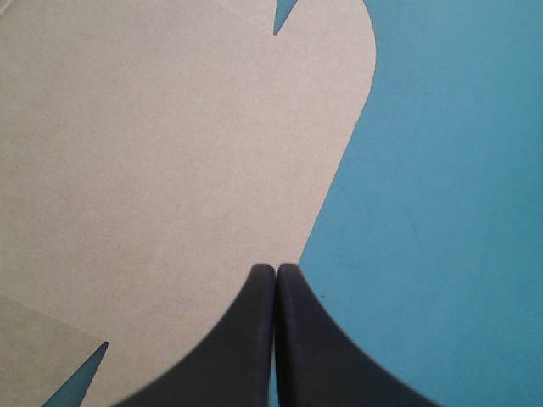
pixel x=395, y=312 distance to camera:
34.0 cm
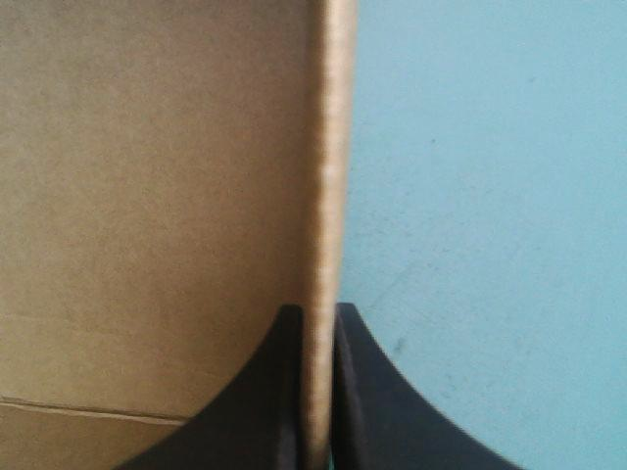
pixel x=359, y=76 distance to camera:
34.8 cm
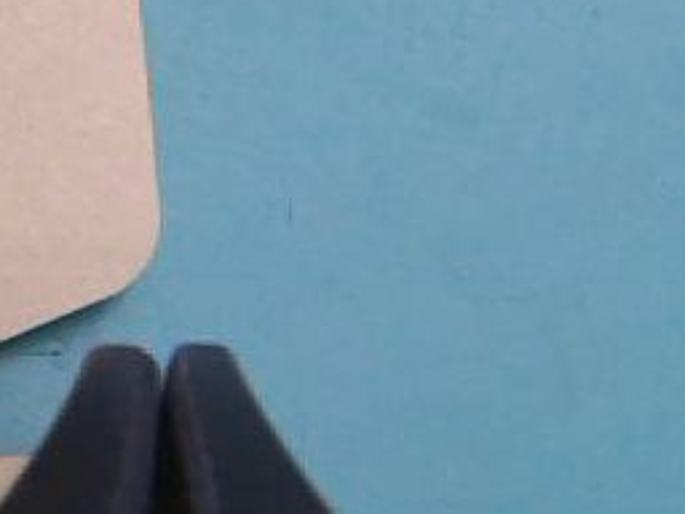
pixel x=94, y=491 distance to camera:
9.2 cm
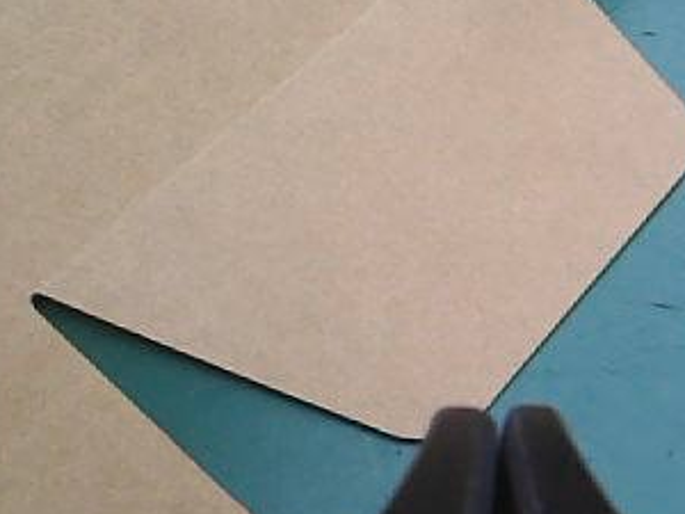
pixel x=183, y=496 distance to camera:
25.2 cm
